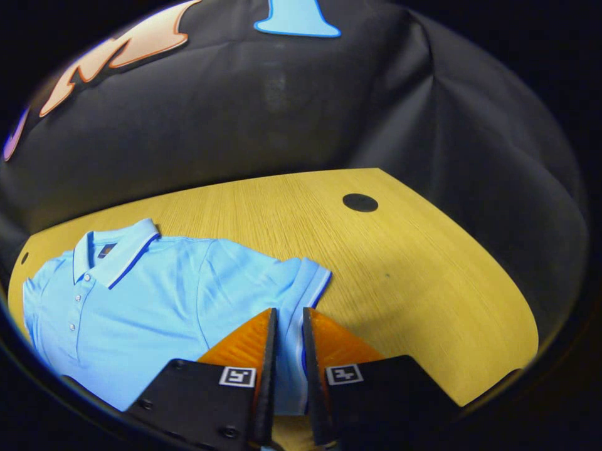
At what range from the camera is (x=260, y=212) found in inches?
9.92

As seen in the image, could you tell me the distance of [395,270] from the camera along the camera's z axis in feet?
0.591

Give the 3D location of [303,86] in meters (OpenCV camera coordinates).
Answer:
(0.009, -0.278, 0.271)

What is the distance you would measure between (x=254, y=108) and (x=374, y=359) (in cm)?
37.1

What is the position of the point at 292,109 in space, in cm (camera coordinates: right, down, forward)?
(-1.1, -23.1, 29.8)

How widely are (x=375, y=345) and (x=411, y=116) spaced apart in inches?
22.85

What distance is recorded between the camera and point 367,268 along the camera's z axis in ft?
0.598

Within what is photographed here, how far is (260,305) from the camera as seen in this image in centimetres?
14.8

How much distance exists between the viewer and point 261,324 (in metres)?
0.113

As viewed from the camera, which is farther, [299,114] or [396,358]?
[299,114]

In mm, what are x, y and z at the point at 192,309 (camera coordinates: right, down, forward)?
(-92, 82, 139)

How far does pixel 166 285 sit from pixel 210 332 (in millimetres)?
74

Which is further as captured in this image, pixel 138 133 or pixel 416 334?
pixel 138 133

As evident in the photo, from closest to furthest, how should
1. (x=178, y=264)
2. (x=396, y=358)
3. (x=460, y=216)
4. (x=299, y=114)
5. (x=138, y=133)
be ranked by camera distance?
1. (x=396, y=358)
2. (x=178, y=264)
3. (x=138, y=133)
4. (x=299, y=114)
5. (x=460, y=216)

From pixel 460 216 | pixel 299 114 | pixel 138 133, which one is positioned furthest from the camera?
pixel 460 216

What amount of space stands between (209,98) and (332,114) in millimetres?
229

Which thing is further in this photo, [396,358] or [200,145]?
[200,145]

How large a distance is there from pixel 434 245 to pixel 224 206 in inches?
11.24

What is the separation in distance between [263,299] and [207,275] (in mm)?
61

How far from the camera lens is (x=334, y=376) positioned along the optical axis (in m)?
0.056

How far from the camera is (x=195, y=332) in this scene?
0.121m

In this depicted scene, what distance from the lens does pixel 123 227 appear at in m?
0.219

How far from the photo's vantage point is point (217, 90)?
22.3 cm
